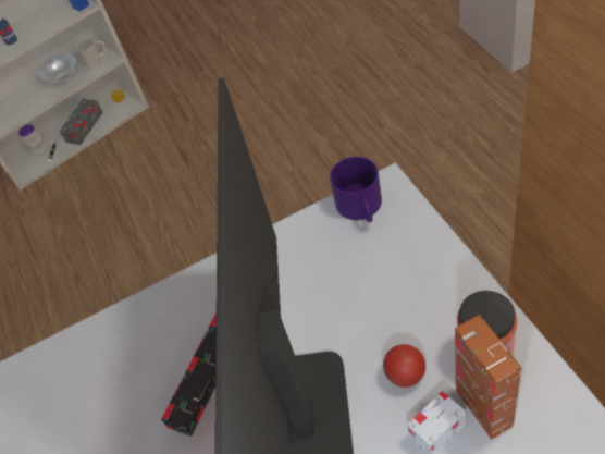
Give the depth of the box @ [436, 424] relative to the camera.
(a) 208.5 cm (b) 418.8 cm (c) 103.8 cm (d) 51.7 cm

(c) 103.8 cm

How far back from the lens is the monitor @ [266, 350]?
(a) 725.0 cm (b) 361.1 cm (c) 89.6 cm (d) 179.8 cm

(c) 89.6 cm

What depth would a depth sensor at the camera report for pixel [294, 434]?
(a) 190.6 cm (b) 110.9 cm

(b) 110.9 cm

distance from camera to pixel [439, 422]?
(a) 103.9 cm (b) 207.9 cm (c) 51.9 cm (d) 25.9 cm

(a) 103.9 cm

I want the one farther from the camera, pixel [347, 433] or pixel [350, 148].
(a) pixel [347, 433] (b) pixel [350, 148]

(b) pixel [350, 148]

If I'm looking through this camera, how far away is pixel [297, 293]?
(a) 127.4 cm (b) 67.8 cm

(a) 127.4 cm

For this image, determine the depth of pixel [175, 218].
(a) 268.5 cm (b) 163.2 cm (c) 727.1 cm (d) 441.9 cm

(a) 268.5 cm

Checking: how far is pixel [422, 438] from my camera right now?
(a) 58.8 cm (b) 103.0 cm (c) 180.4 cm

(b) 103.0 cm

